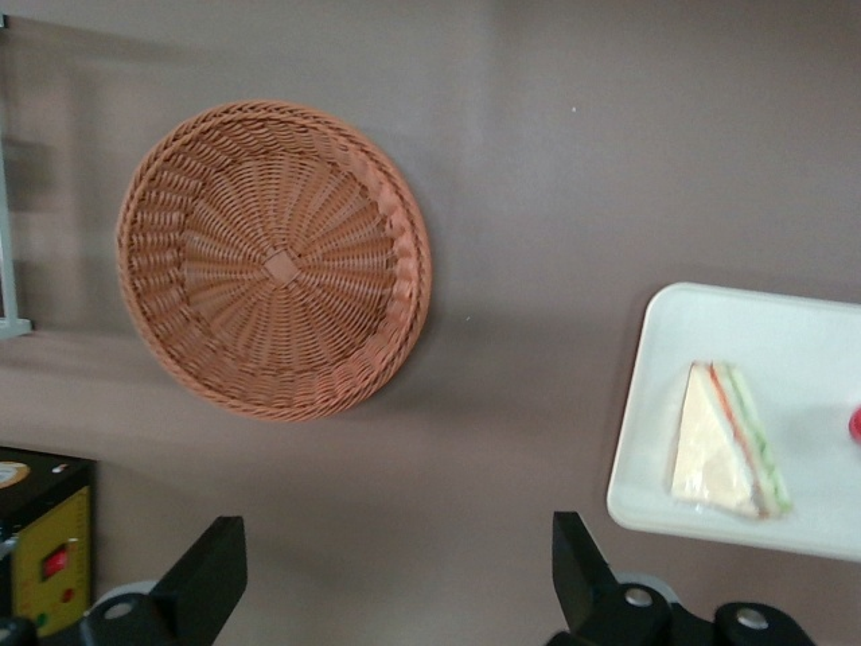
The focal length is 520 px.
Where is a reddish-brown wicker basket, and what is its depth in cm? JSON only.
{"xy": [275, 316], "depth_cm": 53.4}
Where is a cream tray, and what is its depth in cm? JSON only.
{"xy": [807, 337], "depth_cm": 51.5}
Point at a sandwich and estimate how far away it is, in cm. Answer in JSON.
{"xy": [727, 442], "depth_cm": 53.8}
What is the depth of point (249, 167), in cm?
50.6
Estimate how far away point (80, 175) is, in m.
0.528
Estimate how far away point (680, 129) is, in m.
0.487
